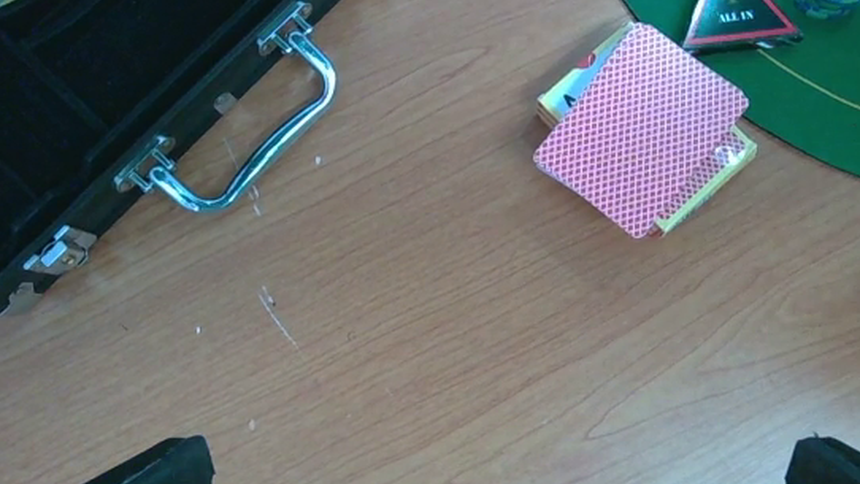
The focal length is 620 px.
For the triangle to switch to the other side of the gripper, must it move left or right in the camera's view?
left
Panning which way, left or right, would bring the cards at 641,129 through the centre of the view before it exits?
right
